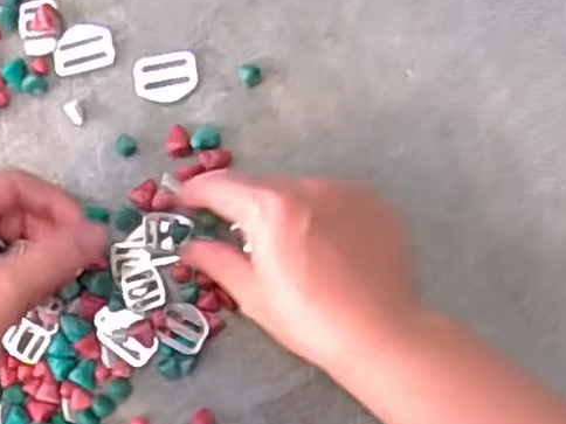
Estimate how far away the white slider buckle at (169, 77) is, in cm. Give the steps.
Endpoints: (132, 77), (199, 77)
True span ≈ 3.5 cm
Span in pixels = 199 − 132 = 67 px
Focal length ≈ 830 px
Distance = focal length × true span / span in pixels = 830 × 3.5 / 67 = 43.4 cm
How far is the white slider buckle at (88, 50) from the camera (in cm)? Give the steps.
Endpoints: (53, 53), (116, 53)
True span ≈ 3.3 cm
Span in pixels = 116 − 53 = 63 px
Distance = focal length × true span / span in pixels = 830 × 3.3 / 63 = 43.5 cm
